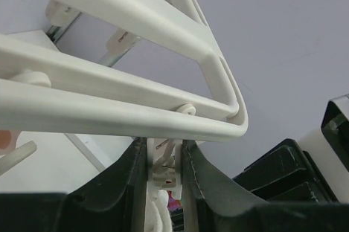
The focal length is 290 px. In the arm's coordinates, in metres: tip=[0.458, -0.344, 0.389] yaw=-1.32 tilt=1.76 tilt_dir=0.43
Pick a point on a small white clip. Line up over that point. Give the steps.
Small white clip: at (169, 164)
Where the gripper would land: (163, 144)
Gap right in the picture ≈ 0.001 m
Gap up in the picture ≈ -0.016 m
Picture right, in the arm's axes = (cos(yaw), sin(yaw)) = (cos(-1.32), sin(-1.32)) = (0.248, -0.969)
Picture up, in the arm's axes = (-sin(yaw), cos(yaw)) = (0.969, 0.248)
Move = gap right * picture right + gap up * picture up = 0.001 * (0.248, -0.969) + (-0.016) * (0.969, 0.248) = (-0.015, -0.005) m
Goal = tip + move = (0.458, -0.344) + (-0.015, -0.005) = (0.443, -0.349) m
Distance to move = sqrt((-0.015)^2 + (-0.005)^2) = 0.016 m
Lined up to begin with (within 0.02 m)? 0.016 < 0.02, so yes
